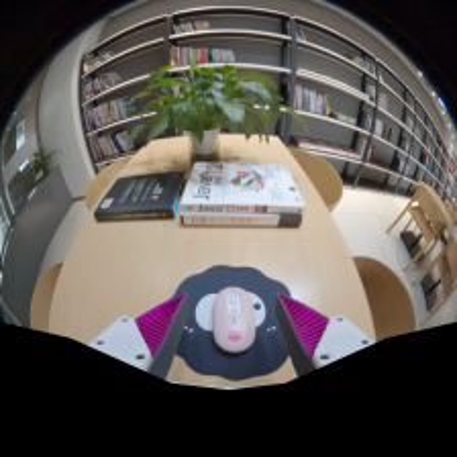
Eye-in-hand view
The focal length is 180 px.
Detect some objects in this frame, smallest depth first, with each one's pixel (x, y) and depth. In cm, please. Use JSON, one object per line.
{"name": "pink computer mouse", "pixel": [233, 323], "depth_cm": 21.2}
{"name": "black mouse pad", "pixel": [196, 349], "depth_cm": 21.4}
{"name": "white book", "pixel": [190, 219], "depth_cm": 37.8}
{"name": "white book", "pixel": [241, 188], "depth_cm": 40.0}
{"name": "black book", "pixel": [156, 194], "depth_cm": 42.1}
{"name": "wooden chair", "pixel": [98, 186], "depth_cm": 63.3}
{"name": "wooden chair", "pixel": [327, 182], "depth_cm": 65.3}
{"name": "white book", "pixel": [123, 139], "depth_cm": 157.9}

